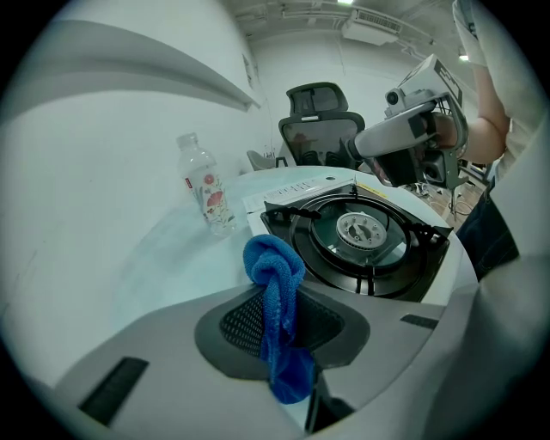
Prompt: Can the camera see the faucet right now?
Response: no

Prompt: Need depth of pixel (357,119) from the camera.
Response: 46.2 cm

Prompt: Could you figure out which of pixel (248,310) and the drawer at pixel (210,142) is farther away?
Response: This photo doesn't show any drawer.

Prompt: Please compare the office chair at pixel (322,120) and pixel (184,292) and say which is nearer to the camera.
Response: pixel (184,292)

